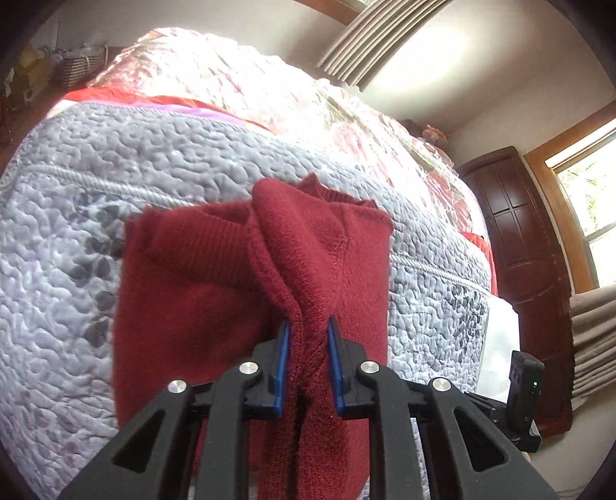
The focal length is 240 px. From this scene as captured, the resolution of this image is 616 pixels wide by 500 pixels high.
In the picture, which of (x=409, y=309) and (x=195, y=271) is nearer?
(x=195, y=271)

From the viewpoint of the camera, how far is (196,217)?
183mm

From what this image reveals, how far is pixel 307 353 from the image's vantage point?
99mm

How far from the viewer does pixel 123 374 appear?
11.8 cm

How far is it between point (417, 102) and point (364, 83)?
470 millimetres

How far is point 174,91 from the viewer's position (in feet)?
1.659

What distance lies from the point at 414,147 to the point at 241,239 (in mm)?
1241

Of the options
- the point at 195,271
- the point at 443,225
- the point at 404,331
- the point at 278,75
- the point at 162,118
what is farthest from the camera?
the point at 278,75

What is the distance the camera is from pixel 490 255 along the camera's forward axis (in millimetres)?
854

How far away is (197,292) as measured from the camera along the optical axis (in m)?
0.171

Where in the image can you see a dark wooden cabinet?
[524, 245]

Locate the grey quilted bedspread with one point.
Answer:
(77, 200)

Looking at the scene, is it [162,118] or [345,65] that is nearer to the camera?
[162,118]

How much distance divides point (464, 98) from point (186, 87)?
1.891 m

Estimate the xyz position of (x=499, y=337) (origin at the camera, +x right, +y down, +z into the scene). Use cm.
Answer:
(59.5, 23.4, 52.8)

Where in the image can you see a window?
(593, 200)

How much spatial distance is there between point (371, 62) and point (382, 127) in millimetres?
574

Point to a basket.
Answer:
[79, 63]

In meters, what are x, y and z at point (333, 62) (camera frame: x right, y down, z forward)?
(0.160, -1.235, 1.067)

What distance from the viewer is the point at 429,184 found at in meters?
1.028

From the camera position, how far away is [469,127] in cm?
140.0

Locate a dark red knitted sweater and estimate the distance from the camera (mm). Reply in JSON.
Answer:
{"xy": [238, 277], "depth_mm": 187}

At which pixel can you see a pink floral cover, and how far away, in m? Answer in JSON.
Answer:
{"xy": [247, 77], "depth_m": 0.678}
